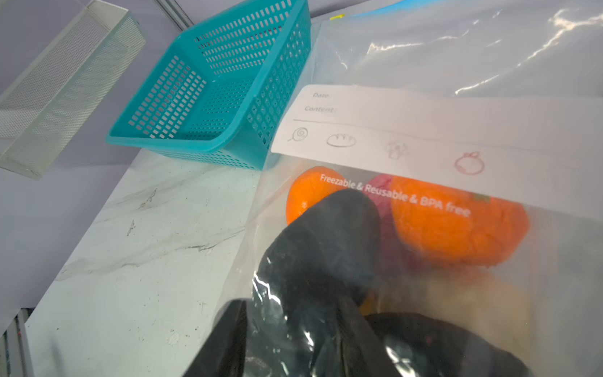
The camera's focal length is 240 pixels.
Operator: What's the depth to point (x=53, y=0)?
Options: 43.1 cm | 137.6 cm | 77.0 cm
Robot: 43.1 cm
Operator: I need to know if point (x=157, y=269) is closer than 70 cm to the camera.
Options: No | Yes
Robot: Yes
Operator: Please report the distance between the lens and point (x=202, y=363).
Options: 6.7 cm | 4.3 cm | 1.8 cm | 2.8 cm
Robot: 6.7 cm
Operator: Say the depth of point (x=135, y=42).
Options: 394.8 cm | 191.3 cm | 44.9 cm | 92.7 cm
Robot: 44.9 cm
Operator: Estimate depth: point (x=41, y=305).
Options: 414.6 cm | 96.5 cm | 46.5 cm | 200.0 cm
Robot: 46.5 cm
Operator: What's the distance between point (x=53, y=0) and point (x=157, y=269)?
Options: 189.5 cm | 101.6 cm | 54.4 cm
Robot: 54.4 cm
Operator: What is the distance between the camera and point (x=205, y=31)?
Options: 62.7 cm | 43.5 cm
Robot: 43.5 cm
